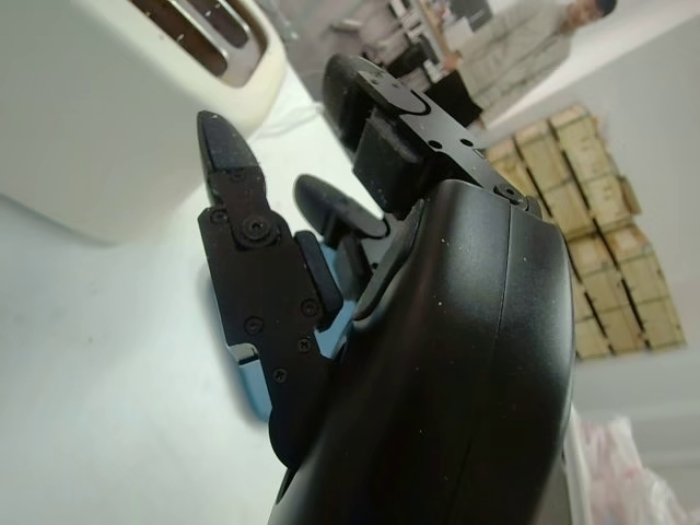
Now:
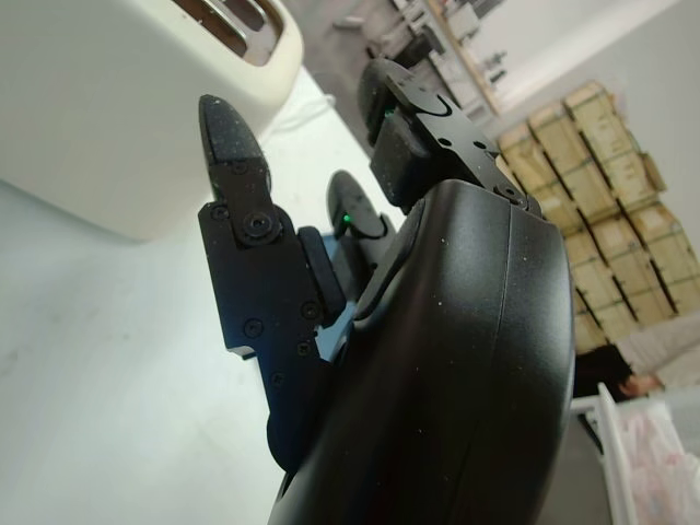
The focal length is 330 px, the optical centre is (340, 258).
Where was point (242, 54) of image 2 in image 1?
[221, 73]
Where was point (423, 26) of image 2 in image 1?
[420, 36]
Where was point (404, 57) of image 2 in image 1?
[399, 65]
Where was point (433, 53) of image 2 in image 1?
[428, 62]
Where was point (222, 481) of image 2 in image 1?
[180, 486]
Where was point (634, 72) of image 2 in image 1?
[618, 98]
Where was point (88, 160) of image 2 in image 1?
[61, 163]
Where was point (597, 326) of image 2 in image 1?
hidden
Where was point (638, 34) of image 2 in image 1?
[624, 61]
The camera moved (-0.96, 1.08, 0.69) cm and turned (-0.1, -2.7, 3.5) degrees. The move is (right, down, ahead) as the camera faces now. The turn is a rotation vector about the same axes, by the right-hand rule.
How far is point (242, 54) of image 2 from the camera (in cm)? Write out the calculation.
Match in image 1: (221, 73)
Lens distortion: small
Without the rotation = (221, 73) rotated by (0.1, 2.7, -3.5) degrees = (227, 82)
Disparity in y = 82 − 54 = 28 px
Pixels from centre = 82 − 258 = -176 px
Depth = (focal length × move down − pixels from centre × move ahead) ÷ disparity = (330 × 1.08 − (-176) × 0.69) ÷ 28 = (356.4 − (-121.44)) ÷ 28 = 477.84 ÷ 28 = 17.1 cm
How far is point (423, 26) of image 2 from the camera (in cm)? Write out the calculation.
Match in image 1: (420, 36)
Lens distortion: small
Without the rotation = (420, 36) rotated by (0.1, 2.7, -3.5) degrees = (423, 28)
Disparity in y = 28 − 26 = 2 px, too small to triangulate
Depth ≈ 319.8 cm
